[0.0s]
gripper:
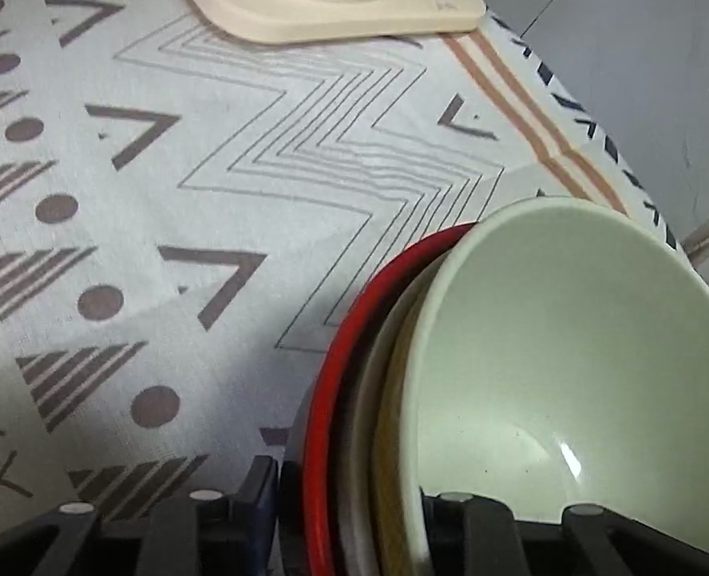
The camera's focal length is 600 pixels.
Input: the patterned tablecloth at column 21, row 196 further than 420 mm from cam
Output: Nope
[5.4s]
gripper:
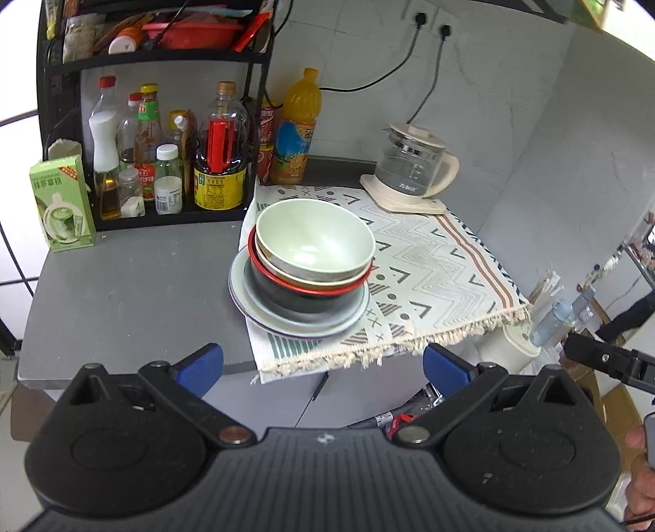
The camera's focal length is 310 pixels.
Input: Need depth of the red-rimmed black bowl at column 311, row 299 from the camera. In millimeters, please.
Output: 352
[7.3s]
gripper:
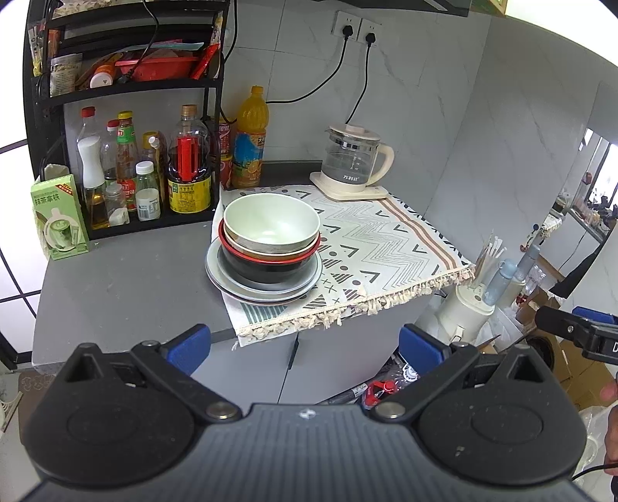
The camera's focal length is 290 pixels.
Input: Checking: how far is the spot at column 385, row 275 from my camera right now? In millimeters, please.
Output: 570
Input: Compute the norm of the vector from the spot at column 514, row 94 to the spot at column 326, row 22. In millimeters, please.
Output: 836
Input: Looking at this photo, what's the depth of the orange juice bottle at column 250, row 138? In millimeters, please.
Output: 650
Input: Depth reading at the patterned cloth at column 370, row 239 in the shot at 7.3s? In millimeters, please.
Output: 659
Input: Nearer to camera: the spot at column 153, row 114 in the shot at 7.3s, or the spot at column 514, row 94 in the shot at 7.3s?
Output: spot at column 153, row 114 in the shot at 7.3s
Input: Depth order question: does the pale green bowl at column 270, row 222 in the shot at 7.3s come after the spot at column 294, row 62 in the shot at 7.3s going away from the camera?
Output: Nope
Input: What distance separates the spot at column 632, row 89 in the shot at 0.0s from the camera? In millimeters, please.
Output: 865
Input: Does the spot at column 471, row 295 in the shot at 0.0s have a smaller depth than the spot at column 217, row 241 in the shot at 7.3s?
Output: Yep
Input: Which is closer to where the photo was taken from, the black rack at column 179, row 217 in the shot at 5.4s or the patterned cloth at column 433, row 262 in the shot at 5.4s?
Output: black rack
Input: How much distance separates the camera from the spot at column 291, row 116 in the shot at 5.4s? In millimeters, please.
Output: 562
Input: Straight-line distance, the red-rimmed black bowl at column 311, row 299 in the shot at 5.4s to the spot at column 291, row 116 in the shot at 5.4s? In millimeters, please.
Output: 413
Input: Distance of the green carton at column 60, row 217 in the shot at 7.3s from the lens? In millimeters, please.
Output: 380
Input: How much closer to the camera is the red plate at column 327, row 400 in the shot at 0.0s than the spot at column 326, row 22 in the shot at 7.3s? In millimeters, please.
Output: 457
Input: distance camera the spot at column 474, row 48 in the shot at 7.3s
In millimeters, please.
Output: 814
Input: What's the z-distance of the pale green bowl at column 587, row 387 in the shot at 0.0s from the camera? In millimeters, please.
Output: 199
